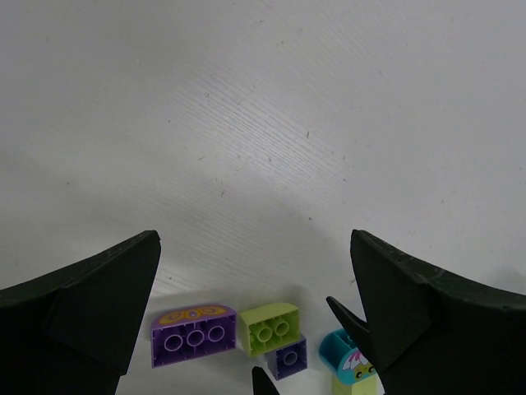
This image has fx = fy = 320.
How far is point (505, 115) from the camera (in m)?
0.38
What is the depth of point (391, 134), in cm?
30.9
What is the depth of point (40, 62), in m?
0.19
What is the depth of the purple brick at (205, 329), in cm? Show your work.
Real size ≈ 6.2 cm
Edges: (151, 342), (235, 323)
Apparent size = sqrt((235 - 151)^2 + (342 - 323)^2) = 86 px
Depth = focal length * real size / apparent size = 320 * 6.2 / 86 = 23.1 cm
